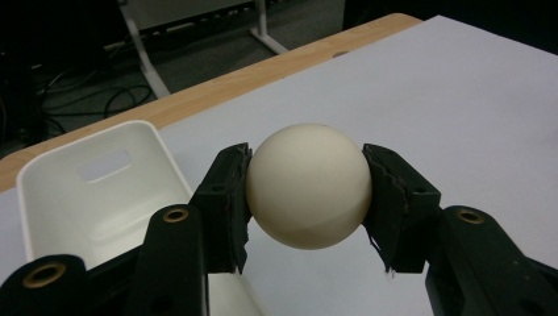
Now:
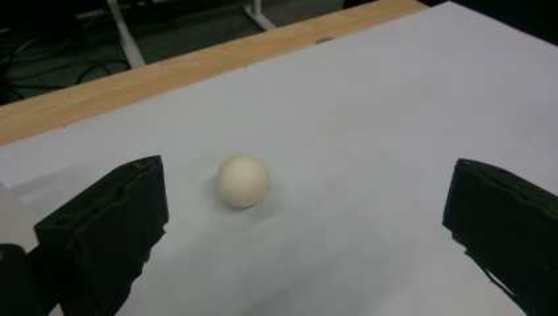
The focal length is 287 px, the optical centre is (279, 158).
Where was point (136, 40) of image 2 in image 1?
[155, 66]
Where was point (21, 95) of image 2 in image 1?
[58, 123]
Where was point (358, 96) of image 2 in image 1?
[374, 94]
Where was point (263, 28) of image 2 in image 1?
[270, 47]
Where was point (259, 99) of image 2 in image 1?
[299, 101]
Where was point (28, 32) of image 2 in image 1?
[58, 66]
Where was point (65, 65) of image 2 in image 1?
[93, 93]
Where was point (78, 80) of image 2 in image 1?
[107, 106]
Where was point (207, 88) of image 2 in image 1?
[258, 96]
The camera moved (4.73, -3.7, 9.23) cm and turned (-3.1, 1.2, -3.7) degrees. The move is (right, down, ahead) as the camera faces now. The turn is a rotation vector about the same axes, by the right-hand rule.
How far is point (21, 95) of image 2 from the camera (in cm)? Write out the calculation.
Same point in image 1: (58, 123)
Lens distortion: small
With the camera's turn undone = (58, 123) rotated by (3.1, -1.2, 3.7) degrees = (49, 92)
Shift in x = 49 - 21 = 28 px
Pixels from centre = 49 - 279 = -230 px
Depth = (focal length * move right - pixels from centre * move ahead) / shift = (287 * 4.73 - (-230) * 9.23) / 28 = (1357.51 - (-2122.9)) / 28 = 3480.41 / 28 = 124.3 cm
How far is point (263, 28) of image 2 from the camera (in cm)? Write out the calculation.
Same point in image 1: (270, 47)
Lens distortion: small
With the camera's turn undone = (270, 47) rotated by (3.1, -1.2, 3.7) degrees = (272, 28)
Shift in x = 272 - 263 = 9 px, too small to triangulate
Depth: about 161.0 cm
